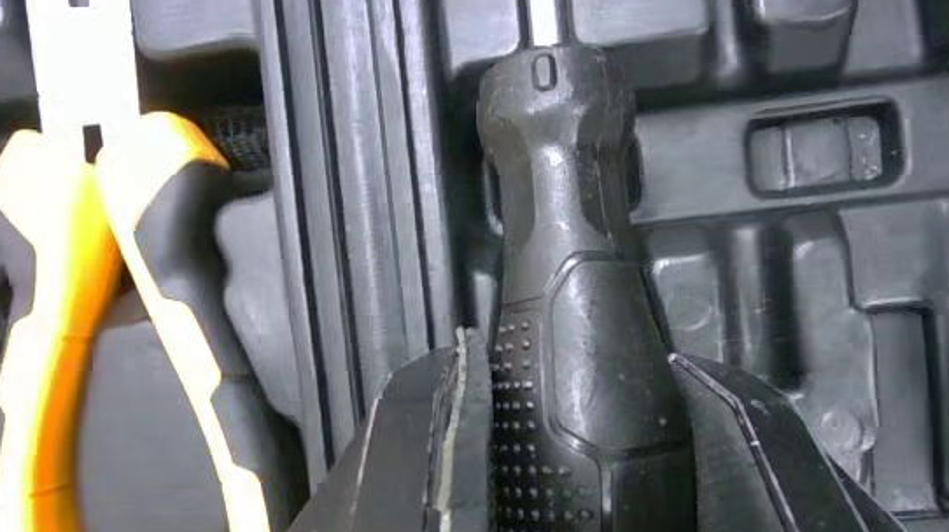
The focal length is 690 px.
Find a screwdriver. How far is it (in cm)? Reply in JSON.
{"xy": [594, 440], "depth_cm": 7.7}
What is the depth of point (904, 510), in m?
0.109
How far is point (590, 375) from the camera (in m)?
0.079
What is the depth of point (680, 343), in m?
0.104
